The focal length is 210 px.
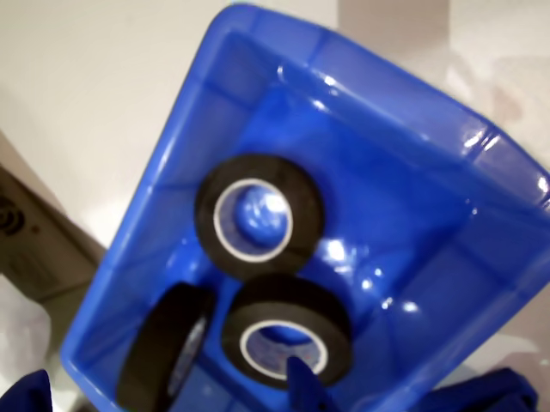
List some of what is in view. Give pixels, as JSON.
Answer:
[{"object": "bin", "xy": [481, 198]}]

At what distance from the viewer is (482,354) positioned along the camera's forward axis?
6.09 inches
